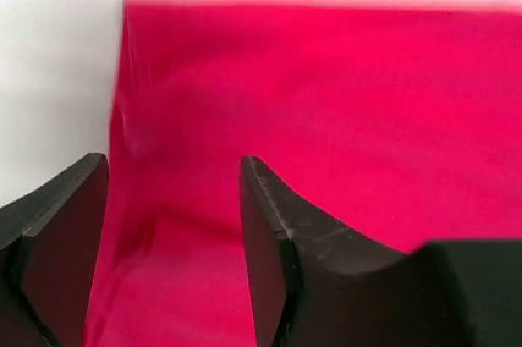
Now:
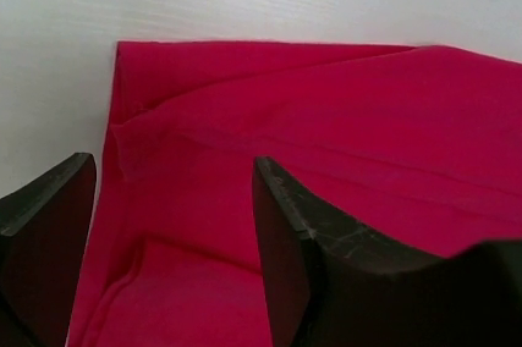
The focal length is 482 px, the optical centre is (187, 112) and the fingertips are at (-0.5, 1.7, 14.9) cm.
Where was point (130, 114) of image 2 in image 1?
[137, 80]
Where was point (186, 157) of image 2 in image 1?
[196, 125]
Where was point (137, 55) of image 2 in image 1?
[145, 14]
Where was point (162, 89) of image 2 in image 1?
[171, 52]
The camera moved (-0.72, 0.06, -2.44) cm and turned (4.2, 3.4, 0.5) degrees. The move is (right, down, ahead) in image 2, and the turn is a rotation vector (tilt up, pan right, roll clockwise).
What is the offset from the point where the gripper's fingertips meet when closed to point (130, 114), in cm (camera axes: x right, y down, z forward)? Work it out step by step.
Match in image 1: (137, 80)
Lens distortion: small
Corrected for the turn = (137, 80) rotated by (-4.2, -3.4, -0.5) degrees = (108, 116)
Parallax in x = 108 - 130 = -22 px
Pixels from centre = 108 - 187 = -79 px
Depth = (focal length × move right - pixels from centre × move ahead) / parallax = (482 × (-0.72) - (-79) × (-2.44)) / (-22) = (-347.04 - 192.76) / (-22) = -539.8 / (-22) = 24.5 cm
Right of the camera = (x - centre x) × depth / focal length = (130 - 187) × 24.5 / 482 = -2.9 cm
Down from the camera = (y - centre y) × depth / focal length = (114 - 112) × 24.5 / 482 = 0.1 cm
From the fingertips = (right, down, depth) - fingertips = (-2.9, 0.1, 24.5) - (-0.5, 1.7, 14.9) = (-2.4, -1.6, 9.6) cm
Between the fingers? no
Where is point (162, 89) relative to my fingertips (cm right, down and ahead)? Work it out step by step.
Match in image 1: (171, 52)
Lens distortion: small
Corrected for the turn = (171, 52) rotated by (-4.2, -3.4, -0.5) degrees = (142, 88)
Parallax in x = 142 - 162 = -20 px
Pixels from centre = 142 - 187 = -45 px
Depth = (focal length × move right - pixels from centre × move ahead) / parallax = (482 × (-0.72) - (-45) × (-2.44)) / (-20) = (-347.04 - 109.8) / (-20) = -456.84 / (-20) = 22.8 cm
Right of the camera = (x - centre x) × depth / focal length = (162 - 187) × 22.8 / 482 = -1.2 cm
Down from the camera = (y - centre y) × depth / focal length = (89 - 112) × 22.8 / 482 = -1.1 cm
From the fingertips = (right, down, depth) - fingertips = (-1.2, -1.1, 22.8) - (-0.5, 1.7, 14.9) = (-0.7, -2.8, 7.9) cm
Between the fingers? no
